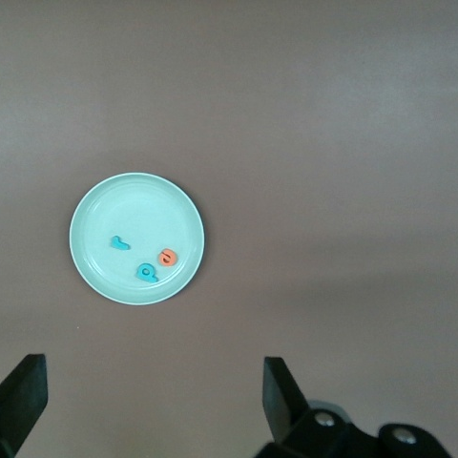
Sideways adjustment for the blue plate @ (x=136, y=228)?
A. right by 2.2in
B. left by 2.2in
B
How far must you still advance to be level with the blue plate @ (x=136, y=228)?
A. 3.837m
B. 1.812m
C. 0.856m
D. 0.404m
D
